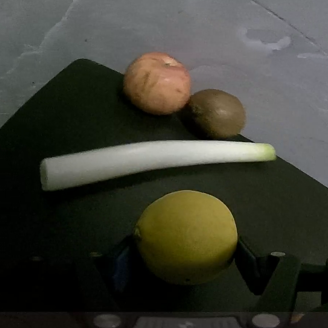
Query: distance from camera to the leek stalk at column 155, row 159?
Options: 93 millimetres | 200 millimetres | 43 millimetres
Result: 200 millimetres
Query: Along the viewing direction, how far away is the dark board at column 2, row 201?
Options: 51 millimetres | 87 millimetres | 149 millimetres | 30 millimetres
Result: 149 millimetres
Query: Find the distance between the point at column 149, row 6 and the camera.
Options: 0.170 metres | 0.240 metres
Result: 0.240 metres
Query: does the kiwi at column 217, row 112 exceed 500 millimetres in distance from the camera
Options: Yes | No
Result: No
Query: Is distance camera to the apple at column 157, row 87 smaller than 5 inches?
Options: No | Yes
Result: No
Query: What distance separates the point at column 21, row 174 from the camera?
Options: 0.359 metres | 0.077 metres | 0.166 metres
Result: 0.166 metres
